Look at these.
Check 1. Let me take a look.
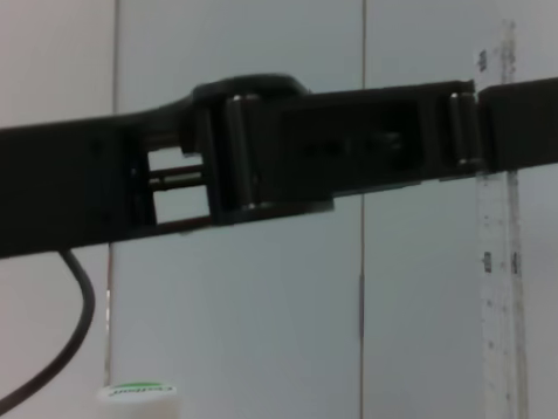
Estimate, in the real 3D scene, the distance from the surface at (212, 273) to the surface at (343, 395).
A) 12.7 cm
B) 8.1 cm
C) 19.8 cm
C) 19.8 cm
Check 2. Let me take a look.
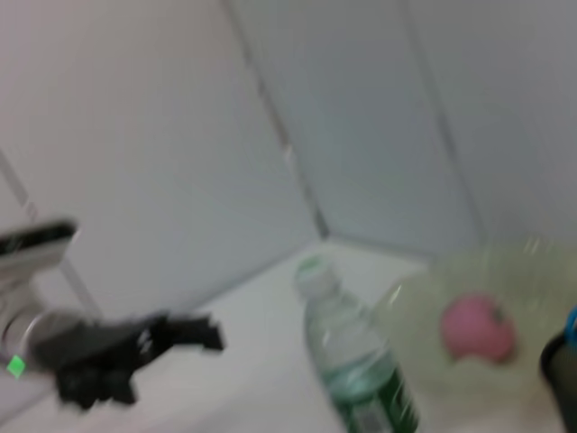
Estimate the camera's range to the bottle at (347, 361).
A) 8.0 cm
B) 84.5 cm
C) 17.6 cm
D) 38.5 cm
D) 38.5 cm
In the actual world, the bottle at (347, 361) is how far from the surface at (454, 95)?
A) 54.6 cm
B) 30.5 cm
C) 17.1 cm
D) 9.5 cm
B) 30.5 cm
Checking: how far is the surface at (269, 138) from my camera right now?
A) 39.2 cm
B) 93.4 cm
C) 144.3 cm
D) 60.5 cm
B) 93.4 cm
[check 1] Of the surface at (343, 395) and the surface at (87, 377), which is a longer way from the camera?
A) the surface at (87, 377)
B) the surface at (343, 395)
A) the surface at (87, 377)
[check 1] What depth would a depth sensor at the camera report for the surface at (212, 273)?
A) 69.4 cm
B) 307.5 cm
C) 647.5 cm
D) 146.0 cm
A) 69.4 cm
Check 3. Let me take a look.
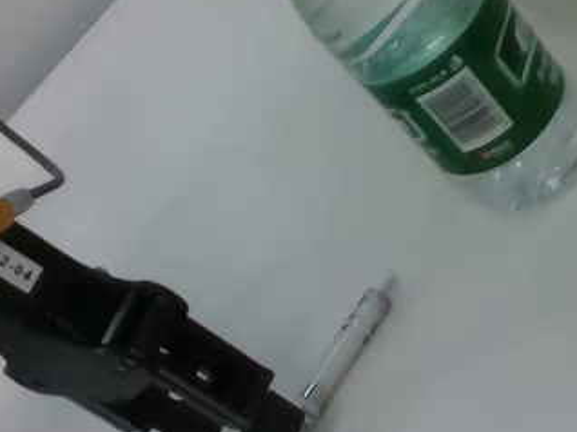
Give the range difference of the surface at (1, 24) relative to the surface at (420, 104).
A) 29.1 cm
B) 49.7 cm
B) 49.7 cm
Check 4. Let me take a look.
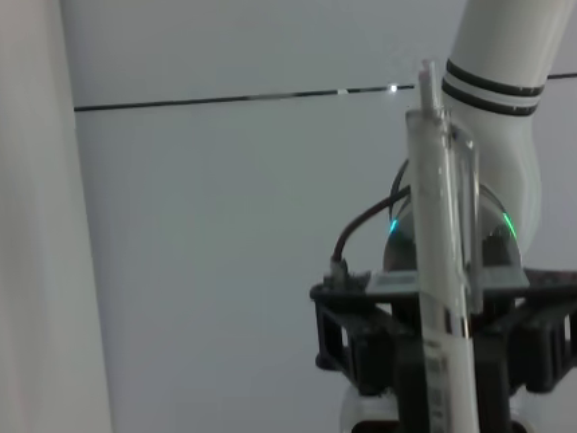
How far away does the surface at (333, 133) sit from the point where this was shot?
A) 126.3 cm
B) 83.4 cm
B) 83.4 cm
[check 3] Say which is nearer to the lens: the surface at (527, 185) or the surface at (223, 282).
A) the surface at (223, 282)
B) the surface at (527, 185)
B) the surface at (527, 185)
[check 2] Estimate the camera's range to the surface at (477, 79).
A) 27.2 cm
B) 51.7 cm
B) 51.7 cm
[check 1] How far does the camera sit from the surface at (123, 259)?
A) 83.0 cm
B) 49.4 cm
A) 83.0 cm
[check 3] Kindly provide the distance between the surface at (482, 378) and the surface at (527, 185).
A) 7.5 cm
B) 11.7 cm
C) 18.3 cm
A) 7.5 cm
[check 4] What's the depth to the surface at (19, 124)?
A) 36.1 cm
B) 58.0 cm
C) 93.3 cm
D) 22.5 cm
B) 58.0 cm
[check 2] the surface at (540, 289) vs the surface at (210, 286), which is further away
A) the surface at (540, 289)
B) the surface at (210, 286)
B) the surface at (210, 286)
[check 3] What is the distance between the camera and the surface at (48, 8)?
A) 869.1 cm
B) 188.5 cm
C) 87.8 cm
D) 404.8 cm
C) 87.8 cm
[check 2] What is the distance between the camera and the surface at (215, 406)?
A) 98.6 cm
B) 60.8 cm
B) 60.8 cm
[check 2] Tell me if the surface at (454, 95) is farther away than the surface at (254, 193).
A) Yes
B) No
B) No
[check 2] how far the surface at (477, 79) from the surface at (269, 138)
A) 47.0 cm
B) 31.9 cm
A) 47.0 cm
